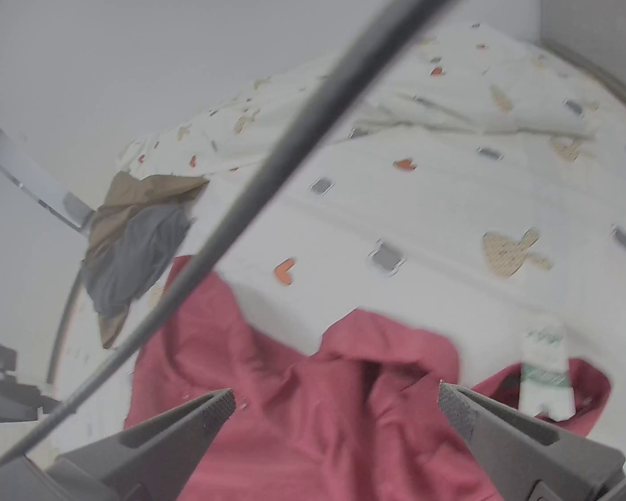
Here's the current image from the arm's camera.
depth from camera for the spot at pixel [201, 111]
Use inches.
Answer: 36.8
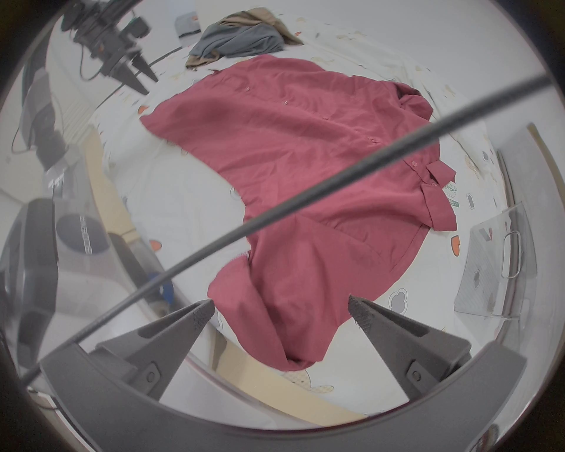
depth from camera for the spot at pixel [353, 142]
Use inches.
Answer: 8.3
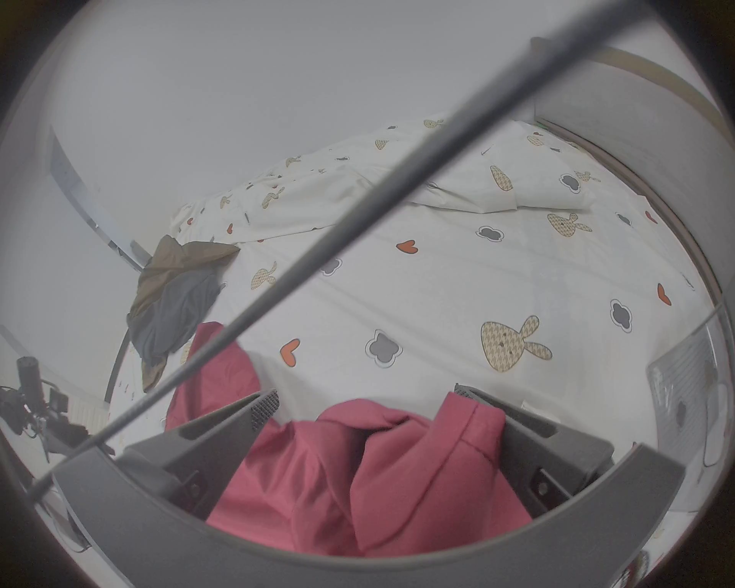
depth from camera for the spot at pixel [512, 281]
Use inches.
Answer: 9.1
